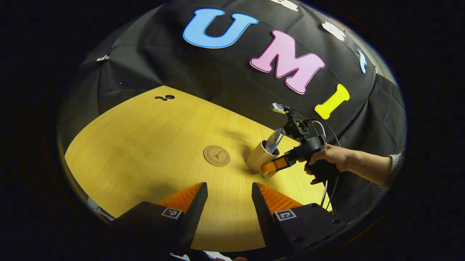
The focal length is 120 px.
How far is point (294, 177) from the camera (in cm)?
45.1
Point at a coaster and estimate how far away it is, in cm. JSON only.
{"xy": [216, 155], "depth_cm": 36.0}
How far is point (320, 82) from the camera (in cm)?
47.0
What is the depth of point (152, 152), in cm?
25.0
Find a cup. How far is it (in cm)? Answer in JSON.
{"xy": [259, 156], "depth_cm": 34.5}
